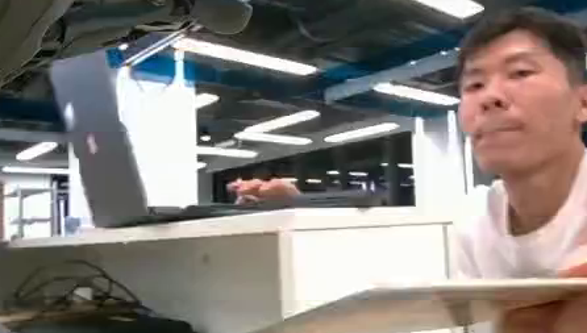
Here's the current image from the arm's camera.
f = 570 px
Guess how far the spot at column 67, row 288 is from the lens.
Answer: That's 100.9 centimeters.
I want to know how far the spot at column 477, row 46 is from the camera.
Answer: It's 72.3 centimeters away.
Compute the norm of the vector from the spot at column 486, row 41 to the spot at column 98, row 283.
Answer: Straight line: 73.4 centimeters.
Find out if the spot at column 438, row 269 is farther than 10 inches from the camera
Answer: yes
